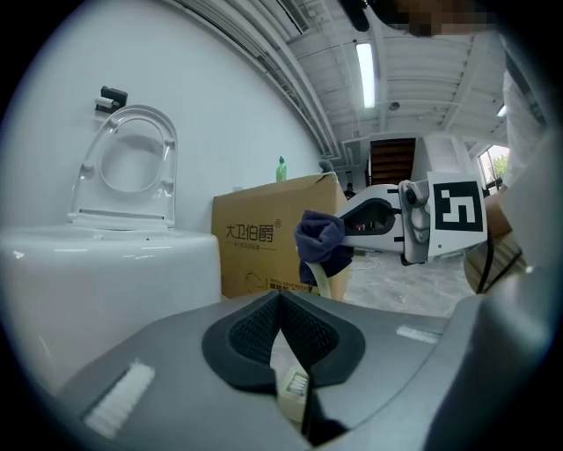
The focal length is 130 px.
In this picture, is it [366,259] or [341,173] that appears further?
[341,173]

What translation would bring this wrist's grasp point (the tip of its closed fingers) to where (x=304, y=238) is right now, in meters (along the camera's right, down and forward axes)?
(0.025, -0.035, 0.069)

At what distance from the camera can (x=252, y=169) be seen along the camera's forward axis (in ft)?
3.85

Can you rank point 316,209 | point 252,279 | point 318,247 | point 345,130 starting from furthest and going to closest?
point 345,130, point 252,279, point 316,209, point 318,247

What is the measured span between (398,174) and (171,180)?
15.873 feet

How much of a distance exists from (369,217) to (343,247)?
0.07 metres

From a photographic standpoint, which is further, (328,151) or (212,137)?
(328,151)

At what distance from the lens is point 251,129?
113.4 cm

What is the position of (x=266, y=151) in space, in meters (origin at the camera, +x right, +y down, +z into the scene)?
(-0.155, -0.805, 1.359)

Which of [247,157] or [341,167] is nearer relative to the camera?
[247,157]

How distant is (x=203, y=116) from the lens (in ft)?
2.37

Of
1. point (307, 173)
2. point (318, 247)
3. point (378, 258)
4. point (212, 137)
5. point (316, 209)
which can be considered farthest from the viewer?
point (307, 173)

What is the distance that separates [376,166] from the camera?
3180 millimetres

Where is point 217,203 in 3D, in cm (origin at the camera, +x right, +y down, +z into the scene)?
(-41.3, -13.5, 81.5)

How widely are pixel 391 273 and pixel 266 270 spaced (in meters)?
1.36

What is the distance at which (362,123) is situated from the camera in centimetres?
232.0

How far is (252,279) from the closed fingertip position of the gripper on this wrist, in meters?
0.57

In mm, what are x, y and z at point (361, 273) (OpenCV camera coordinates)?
(843, 510, 1213)

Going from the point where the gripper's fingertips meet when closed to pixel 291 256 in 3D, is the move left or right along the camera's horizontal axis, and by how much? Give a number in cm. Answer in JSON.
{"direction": "right", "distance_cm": 3.4}

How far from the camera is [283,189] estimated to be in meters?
0.54

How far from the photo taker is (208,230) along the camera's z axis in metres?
0.84

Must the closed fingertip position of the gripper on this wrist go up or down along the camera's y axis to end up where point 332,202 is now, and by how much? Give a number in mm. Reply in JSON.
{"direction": "up", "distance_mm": 132}

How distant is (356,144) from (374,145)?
0.54 m

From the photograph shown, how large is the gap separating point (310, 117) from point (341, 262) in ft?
9.48

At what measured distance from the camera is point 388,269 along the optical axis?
4.005 feet

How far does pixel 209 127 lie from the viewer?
780mm

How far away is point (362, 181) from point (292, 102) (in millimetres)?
3632
